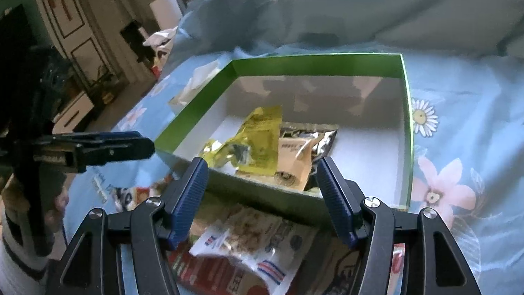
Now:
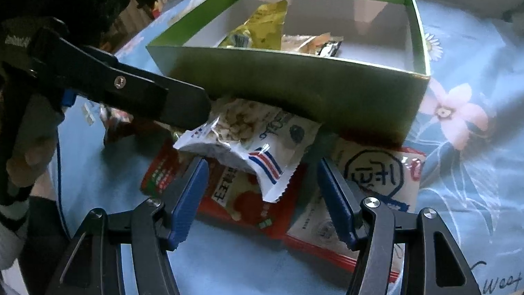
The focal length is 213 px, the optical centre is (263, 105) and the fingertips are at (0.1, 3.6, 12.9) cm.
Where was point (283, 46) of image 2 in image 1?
[281, 154]
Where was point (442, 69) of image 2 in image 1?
[435, 146]
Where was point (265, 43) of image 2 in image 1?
[263, 153]
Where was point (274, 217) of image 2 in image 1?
out of view
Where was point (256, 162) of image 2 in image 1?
[263, 272]
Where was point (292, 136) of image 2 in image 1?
[292, 246]
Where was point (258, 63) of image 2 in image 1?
[259, 185]
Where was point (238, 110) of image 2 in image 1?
[244, 221]
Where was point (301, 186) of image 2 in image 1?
[300, 279]
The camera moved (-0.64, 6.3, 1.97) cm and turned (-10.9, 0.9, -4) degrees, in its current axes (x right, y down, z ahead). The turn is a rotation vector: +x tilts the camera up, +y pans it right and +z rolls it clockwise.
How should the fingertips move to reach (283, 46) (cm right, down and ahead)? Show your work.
In image 1: (281, 154)
Lens distortion: small
Without the rotation = (281, 154) rotated by (10.9, -0.9, 4) degrees = (275, 114)
Parallax in y = 114 - 46 = 68 px
Pixels from centre = 114 - 105 = 9 px
Depth = (focal length * move down - pixels from centre * move ahead) / parallax = (213 * 6.3 - 9 * 1.97) / 68 = (1341.9 - 17.73) / 68 = 1324.17 / 68 = 19.5 cm
Right of the camera = (x - centre x) * depth / focal length = (283 - 263) * 19.5 / 213 = 1.8 cm
Down from the camera = (y - centre y) * depth / focal length = (46 - 105) * 19.5 / 213 = -5.4 cm
From the fingertips = (right, down, depth) - fingertips = (1.8, -5.4, 19.5) - (0.1, 3.6, 12.9) = (1.7, -9.0, 6.6) cm
Between the fingers? no
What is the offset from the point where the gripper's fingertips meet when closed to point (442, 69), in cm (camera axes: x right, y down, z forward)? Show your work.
In image 1: (435, 146)
Lens distortion: too large to triangulate
Depth: about 17.1 cm
Right of the camera: about 19.8 cm
Down from the camera: about -4.0 cm
From the fingertips = (right, down, depth) - fingertips = (19.8, -4.0, 17.1) - (0.1, 3.6, 12.9) = (19.7, -7.6, 4.2) cm
Between the fingers? no
